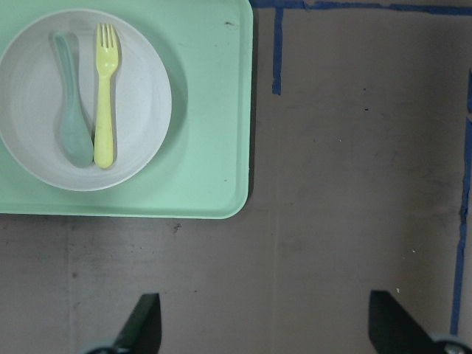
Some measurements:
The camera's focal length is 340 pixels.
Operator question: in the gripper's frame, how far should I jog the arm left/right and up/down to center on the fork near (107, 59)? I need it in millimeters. 162 mm to the left, then 168 mm up.
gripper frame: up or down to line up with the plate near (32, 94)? Up.
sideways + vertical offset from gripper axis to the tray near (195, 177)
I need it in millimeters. 64 mm to the left, then 32 mm up.
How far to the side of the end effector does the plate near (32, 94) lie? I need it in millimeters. 253 mm to the left.
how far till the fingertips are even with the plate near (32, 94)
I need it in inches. Approx. 10 in.
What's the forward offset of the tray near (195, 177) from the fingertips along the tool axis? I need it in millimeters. Approx. 255 mm.
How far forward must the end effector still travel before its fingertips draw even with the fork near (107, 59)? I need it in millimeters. Approx. 244 mm.
